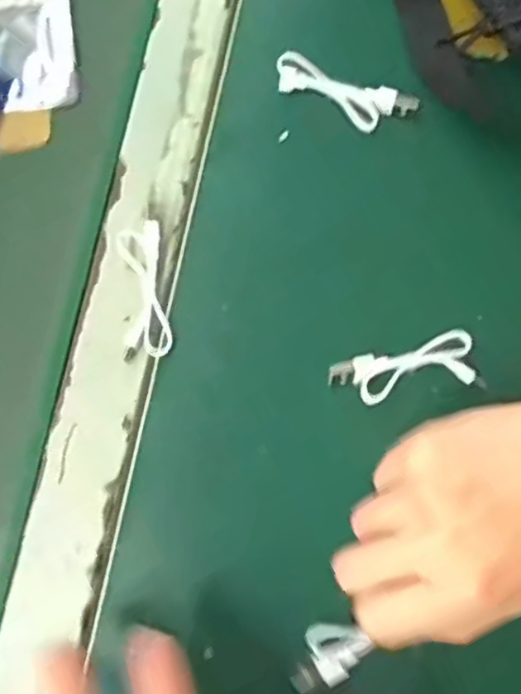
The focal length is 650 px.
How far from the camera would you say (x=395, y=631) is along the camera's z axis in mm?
256

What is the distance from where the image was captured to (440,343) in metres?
0.317

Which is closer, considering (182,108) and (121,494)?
(121,494)

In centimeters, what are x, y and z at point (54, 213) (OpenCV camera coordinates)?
(-11.7, -7.6, 37.4)

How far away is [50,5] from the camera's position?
0.359 m

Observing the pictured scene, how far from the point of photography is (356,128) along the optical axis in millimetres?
346

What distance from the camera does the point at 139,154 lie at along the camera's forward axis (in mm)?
344

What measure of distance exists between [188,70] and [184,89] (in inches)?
0.45

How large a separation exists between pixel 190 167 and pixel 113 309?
0.281 ft

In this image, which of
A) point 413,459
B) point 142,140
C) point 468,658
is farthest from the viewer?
point 142,140

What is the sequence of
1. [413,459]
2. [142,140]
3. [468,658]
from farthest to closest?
[142,140] → [468,658] → [413,459]

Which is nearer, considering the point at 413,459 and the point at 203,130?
the point at 413,459

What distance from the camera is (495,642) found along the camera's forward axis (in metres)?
0.302

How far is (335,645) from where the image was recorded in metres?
0.289

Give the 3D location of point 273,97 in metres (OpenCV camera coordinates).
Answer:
(0.007, -0.133, 0.348)

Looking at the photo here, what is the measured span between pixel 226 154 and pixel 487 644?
279mm

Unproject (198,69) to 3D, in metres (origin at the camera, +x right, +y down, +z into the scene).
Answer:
(-0.033, -0.149, 0.352)

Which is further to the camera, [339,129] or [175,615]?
[339,129]

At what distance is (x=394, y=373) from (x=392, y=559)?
0.293ft

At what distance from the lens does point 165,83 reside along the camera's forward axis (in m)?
0.349

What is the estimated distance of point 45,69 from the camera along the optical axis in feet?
1.168

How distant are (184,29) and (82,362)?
188 mm

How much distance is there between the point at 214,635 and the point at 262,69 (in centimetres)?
29.1
